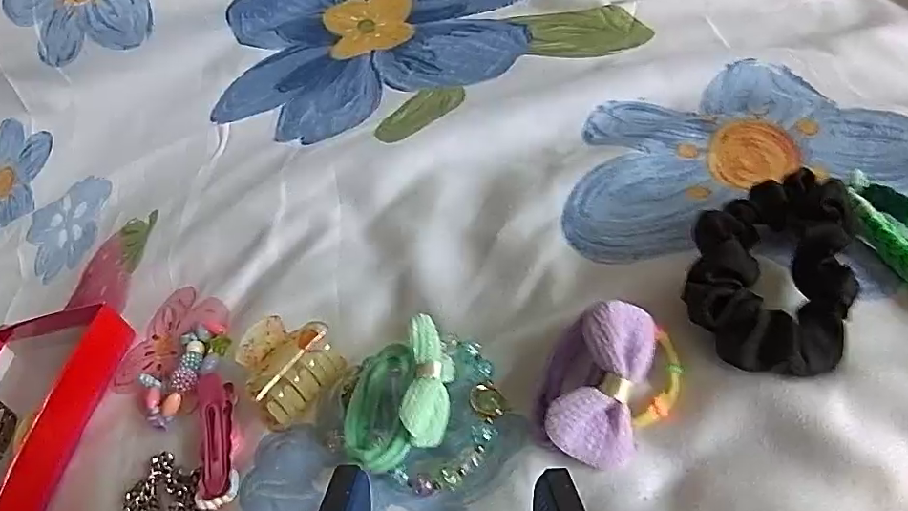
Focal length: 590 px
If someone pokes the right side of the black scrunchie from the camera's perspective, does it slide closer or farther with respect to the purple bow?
Closer
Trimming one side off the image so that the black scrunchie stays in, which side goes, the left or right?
Left
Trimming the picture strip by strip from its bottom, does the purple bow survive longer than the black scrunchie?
No
